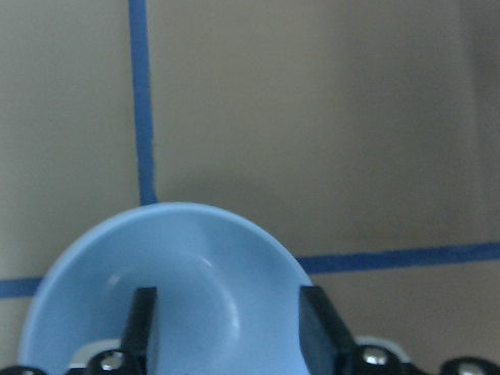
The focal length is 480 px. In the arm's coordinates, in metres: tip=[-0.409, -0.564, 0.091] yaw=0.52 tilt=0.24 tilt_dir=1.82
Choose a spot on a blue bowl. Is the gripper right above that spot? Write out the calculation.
Blue bowl: pixel (224, 277)
Where the gripper would land: (206, 275)
Offset right in the image: about 0.008 m
Offset up in the image: about -0.001 m
Image right, in the arm's axes = (cos(yaw), sin(yaw)) = (cos(0.52), sin(0.52)) = (0.868, 0.497)
Image up, in the arm's axes = (-sin(yaw), cos(yaw)) = (-0.497, 0.868)
Move = offset right * image right + offset up * image up = 0.008 * (0.868, 0.497) + (-0.001) * (-0.497, 0.868) = (0.007, 0.003) m
New position = tip + move = (-0.409, -0.564) + (0.007, 0.003) = (-0.402, -0.561) m
Distance to move = sqrt(0.007^2 + 0.003^2) = 0.008 m
Lined up (within 0.02 m)? 0.008 < 0.02, so yes
